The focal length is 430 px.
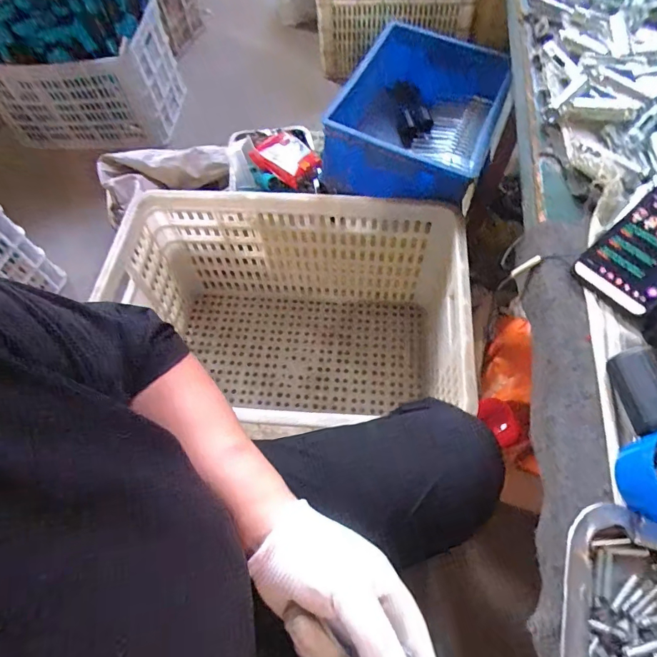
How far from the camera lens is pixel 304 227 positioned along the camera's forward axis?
2.970ft

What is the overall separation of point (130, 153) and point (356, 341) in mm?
733

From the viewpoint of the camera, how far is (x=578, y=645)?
25.2 cm

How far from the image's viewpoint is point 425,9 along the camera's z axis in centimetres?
136.7

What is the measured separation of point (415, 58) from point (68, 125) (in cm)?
125.6

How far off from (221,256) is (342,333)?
0.354 m

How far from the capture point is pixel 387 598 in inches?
11.05

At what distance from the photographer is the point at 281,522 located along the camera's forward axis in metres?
0.292

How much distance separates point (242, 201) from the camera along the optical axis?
0.870 metres

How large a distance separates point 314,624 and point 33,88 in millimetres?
1739

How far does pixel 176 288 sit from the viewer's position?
3.492 feet

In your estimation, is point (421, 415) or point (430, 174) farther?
point (430, 174)

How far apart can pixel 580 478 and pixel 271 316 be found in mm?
889

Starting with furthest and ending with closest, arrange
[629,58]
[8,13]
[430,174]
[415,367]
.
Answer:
[8,13] → [415,367] → [430,174] → [629,58]

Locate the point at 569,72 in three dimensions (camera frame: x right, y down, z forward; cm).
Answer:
(31.1, -33.1, 55.1)

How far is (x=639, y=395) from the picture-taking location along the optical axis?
33.0cm

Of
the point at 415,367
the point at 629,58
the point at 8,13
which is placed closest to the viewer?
the point at 629,58

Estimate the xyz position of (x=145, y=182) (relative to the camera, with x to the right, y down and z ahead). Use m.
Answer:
(-0.463, -0.369, 1.078)

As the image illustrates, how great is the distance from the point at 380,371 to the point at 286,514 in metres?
0.753

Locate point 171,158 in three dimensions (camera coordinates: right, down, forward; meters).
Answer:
(-0.388, -0.420, 1.056)

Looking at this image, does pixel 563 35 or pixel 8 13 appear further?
pixel 8 13

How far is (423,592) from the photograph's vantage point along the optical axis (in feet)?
2.039

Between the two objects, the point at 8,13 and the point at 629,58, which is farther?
the point at 8,13
